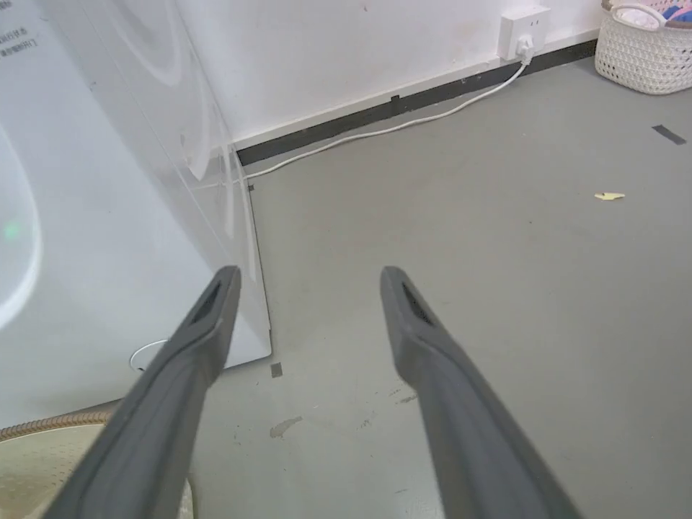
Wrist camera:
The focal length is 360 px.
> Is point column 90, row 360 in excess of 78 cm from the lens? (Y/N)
N
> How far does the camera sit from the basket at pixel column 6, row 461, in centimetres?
35.7
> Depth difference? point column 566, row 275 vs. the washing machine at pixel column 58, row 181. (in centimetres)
33.3
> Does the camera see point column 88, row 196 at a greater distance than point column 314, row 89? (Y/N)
N
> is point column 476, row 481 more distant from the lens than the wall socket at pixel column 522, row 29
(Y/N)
N
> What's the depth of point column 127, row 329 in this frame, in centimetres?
36.3
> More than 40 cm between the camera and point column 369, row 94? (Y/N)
Y
